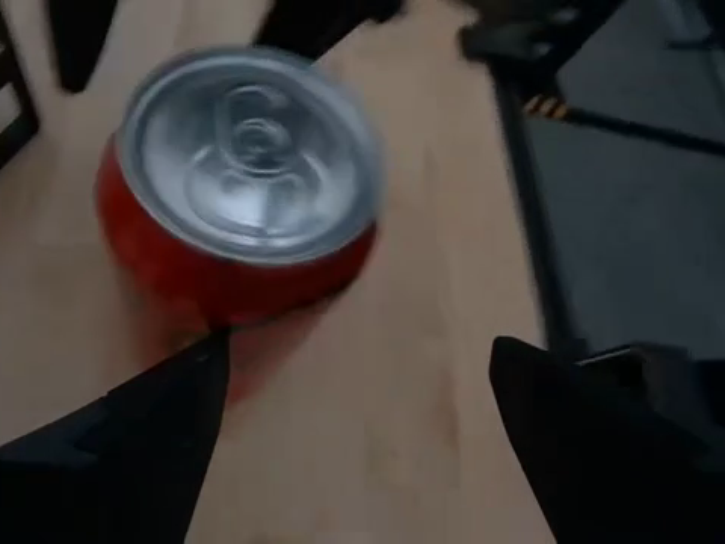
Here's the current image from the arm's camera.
Find the depth of point (459, 467).

21.4 cm.

What's the 3D distance point (369, 266) to point (459, 467)?

9.9 cm.

Distance from camera to point (620, 62): does it exceed 500 cm? Write 1 for yes and 0 for no.

0

How much deeper does point (11, 126) sit in the image than point (514, 349)?

10.3 cm.

Along the viewing direction, how far away is point (11, 207)?

19.3 cm.

